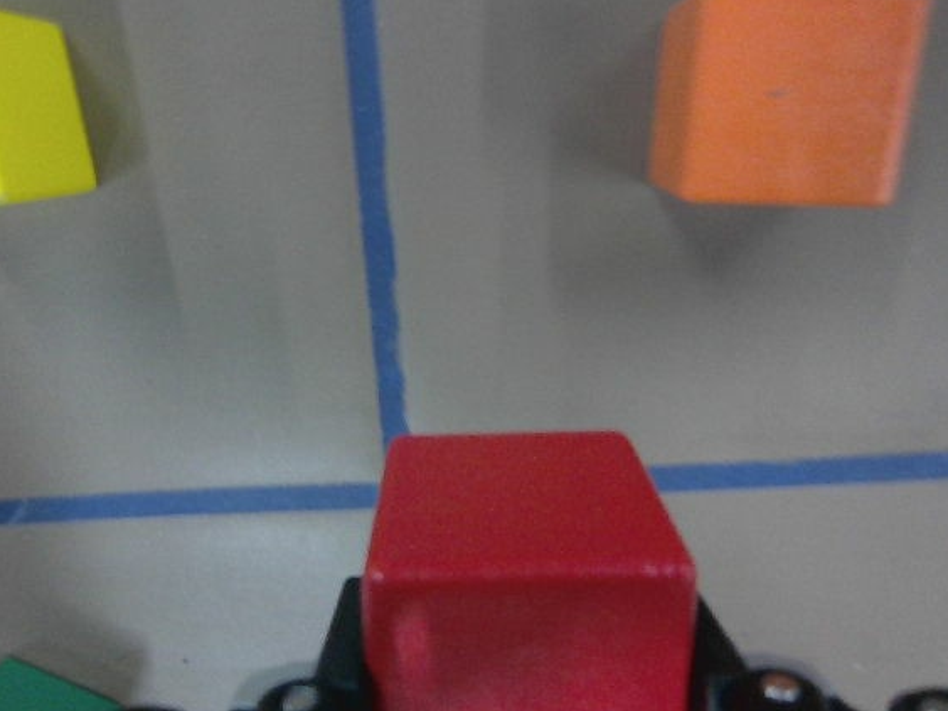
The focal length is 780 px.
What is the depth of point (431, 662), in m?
0.118
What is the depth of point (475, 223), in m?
0.240
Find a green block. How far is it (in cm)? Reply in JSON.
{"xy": [21, 705], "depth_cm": 28.1}
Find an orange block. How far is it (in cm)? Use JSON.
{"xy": [787, 78], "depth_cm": 17.7}
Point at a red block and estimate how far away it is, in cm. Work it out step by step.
Location: (529, 580)
Edge pixels: (362, 586), (694, 586)
Size in pixels = 694 - 362 = 332 px
True size ~ 4.9 cm
Distance from the camera = focal length * true size / size in pixels = 780 * 4.9 / 332 = 11.5 cm
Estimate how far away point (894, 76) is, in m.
0.175
